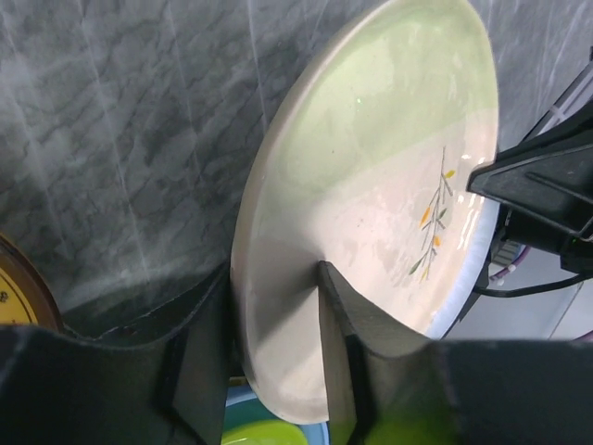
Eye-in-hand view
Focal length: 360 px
Is the spot at (485, 305) nearer than 200 millimeters to the camera or not? True or false?
False.
For this image, determine the depth of the spot at (513, 184). Use mm. Use a full sentence.
The spot at (513, 184) is at a depth of 237 millimeters.
Distance of the spot at (561, 222) from the lens in mm? Use a full sentence.
The depth of the spot at (561, 222) is 240 millimeters.
what depth is the spot at (59, 171) at
Use mm. Use a full sentence.
Looking through the camera, the spot at (59, 171) is about 143 millimeters away.
Distance from the spot at (485, 305) to the spot at (561, 222) in mm? Use a full sentence.
The straight-line distance between the spot at (561, 222) and the spot at (485, 305) is 272 millimeters.
